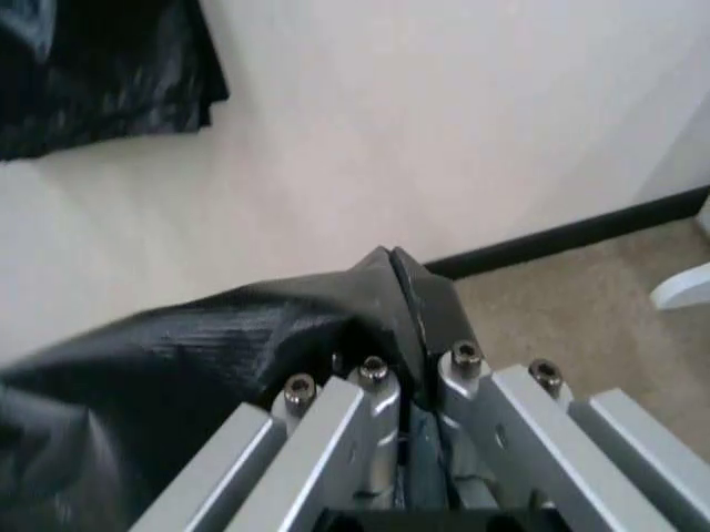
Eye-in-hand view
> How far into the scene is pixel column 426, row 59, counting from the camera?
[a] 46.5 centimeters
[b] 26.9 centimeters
a
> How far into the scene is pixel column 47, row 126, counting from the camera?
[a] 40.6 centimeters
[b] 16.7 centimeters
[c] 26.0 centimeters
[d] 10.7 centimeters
a
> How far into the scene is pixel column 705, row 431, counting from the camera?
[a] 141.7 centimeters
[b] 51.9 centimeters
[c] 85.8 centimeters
b
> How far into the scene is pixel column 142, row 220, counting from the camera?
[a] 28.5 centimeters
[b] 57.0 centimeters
b
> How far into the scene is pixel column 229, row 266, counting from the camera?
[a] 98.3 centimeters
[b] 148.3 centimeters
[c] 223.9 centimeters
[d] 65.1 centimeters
d
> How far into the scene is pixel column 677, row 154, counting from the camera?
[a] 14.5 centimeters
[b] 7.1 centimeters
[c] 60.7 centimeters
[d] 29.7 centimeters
c
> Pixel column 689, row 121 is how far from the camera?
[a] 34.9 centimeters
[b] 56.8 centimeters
b
